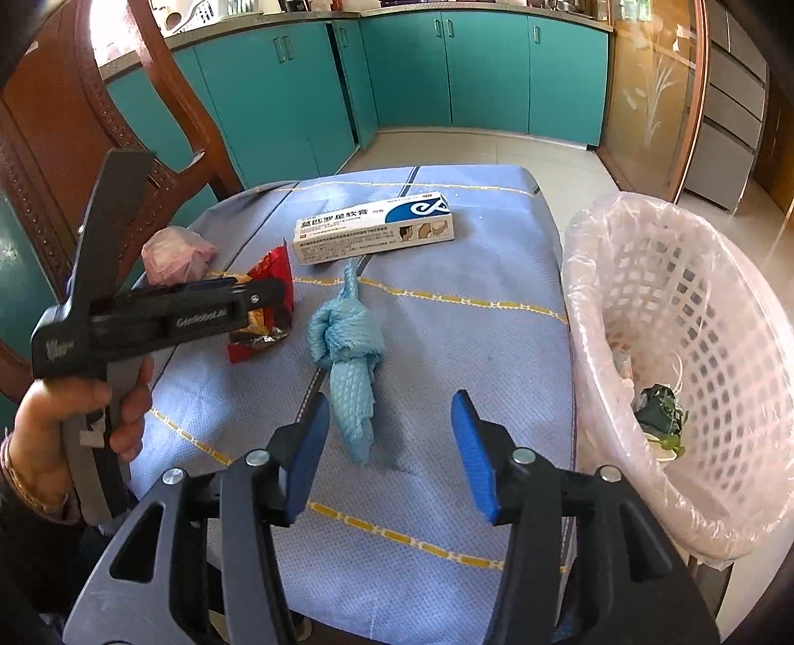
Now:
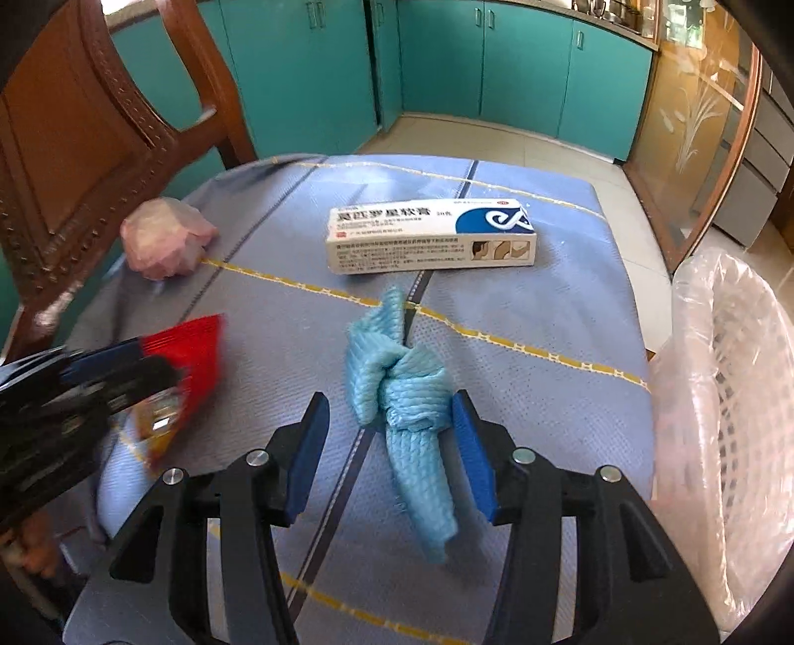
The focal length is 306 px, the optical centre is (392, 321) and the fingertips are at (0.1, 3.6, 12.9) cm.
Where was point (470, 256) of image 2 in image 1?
[399, 239]
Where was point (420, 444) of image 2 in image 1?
[349, 369]
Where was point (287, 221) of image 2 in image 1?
[269, 235]
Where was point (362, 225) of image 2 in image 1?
[317, 228]
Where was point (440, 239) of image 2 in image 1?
[374, 229]
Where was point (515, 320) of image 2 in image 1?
[435, 279]
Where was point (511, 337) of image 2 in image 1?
[431, 290]
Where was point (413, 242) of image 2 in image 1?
[354, 234]
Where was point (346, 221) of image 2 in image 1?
[307, 226]
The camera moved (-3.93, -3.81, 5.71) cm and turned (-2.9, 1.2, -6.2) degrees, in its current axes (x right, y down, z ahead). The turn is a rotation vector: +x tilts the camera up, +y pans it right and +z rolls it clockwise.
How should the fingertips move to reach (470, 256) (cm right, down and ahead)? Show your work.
Same point in image 1: (399, 239)
Lens distortion: small
With the camera's turn undone = (399, 239) rotated by (2.9, -1.2, 6.2) degrees = (402, 223)
Disparity in x = 402 − 470 = -68 px
Pixels from centre = 402 − 392 = 10 px
Depth = (focal length × move right − pixels from centre × move ahead) ÷ disparity = (306 × (-3.93) − 10 × 5.71) ÷ (-68) = (-1202.58 − 57.1) ÷ (-68) = -1259.68 ÷ (-68) = 18.5 cm
Right of the camera ≈ 4.9 cm
Down from the camera ≈ -4.1 cm
From the fingertips = (right, down, depth) − fingertips = (4.9, -4.1, 18.5) − (0.1, 3.6, 12.9) = (4.8, -7.7, 5.6) cm
Between the fingers? no
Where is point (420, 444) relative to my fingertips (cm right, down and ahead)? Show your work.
Same point in image 1: (349, 369)
Lens distortion: too large to triangulate
Depth ≈ 11.5 cm
Right of the camera ≈ 1.1 cm
Down from the camera ≈ 4.9 cm
From the fingertips = (right, down, depth) − fingertips = (1.1, 4.9, 11.5) − (0.1, 3.6, 12.9) = (1.0, 1.3, -1.4) cm
Between the fingers? yes
